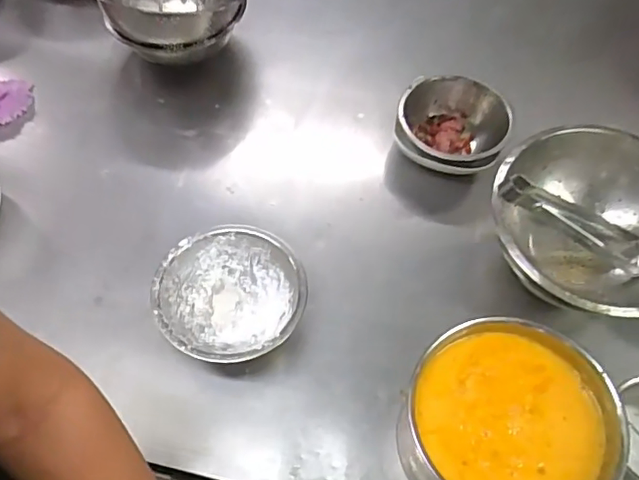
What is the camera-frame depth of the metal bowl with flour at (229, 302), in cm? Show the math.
Edge pixels: (150, 294), (308, 294)
True size across the view ~ 18.9 cm
Size in pixels = 308 - 150 = 158 px
Focal length ~ 540 px
Distance from the camera = focal length * true size / size in pixels = 540 * 18.9 / 158 = 64.6 cm
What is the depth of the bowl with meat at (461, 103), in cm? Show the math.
Edge pixels: (394, 125), (511, 125)
True size across the view ~ 16.4 cm
Size in pixels = 511 - 394 = 117 px
Distance from the camera = focal length * true size / size in pixels = 540 * 16.4 / 117 = 75.7 cm
